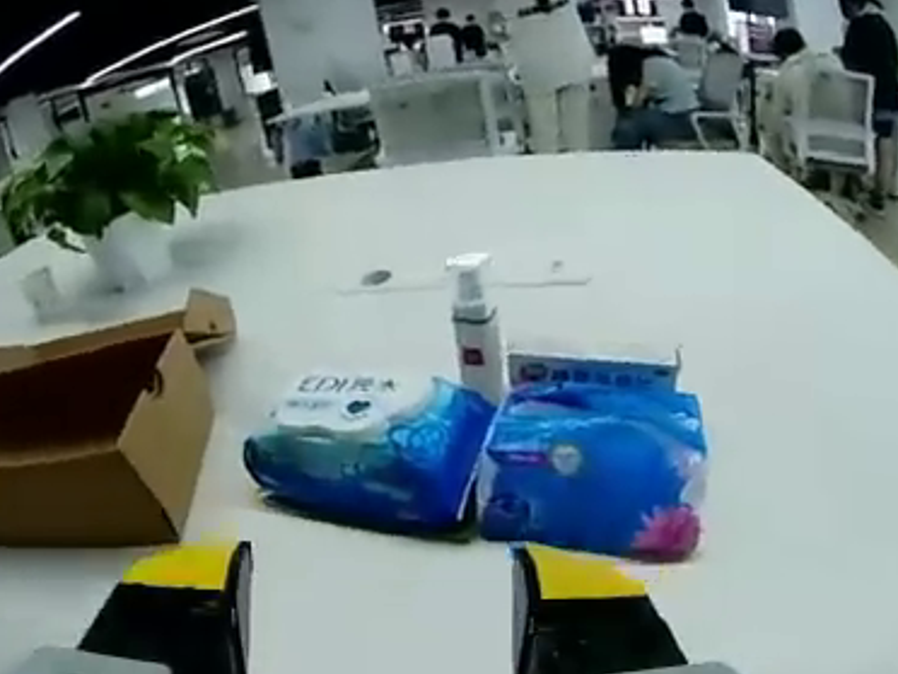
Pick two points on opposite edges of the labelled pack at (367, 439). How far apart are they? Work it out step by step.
Actual size ≈ 9.8 cm
Opposite edges: (352, 522), (380, 373)
Apparent size = √((380 − 352)² + (522 − 373)²) = 152 px
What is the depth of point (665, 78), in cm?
237.3
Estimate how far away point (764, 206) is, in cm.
60.4
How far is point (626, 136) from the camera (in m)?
2.618
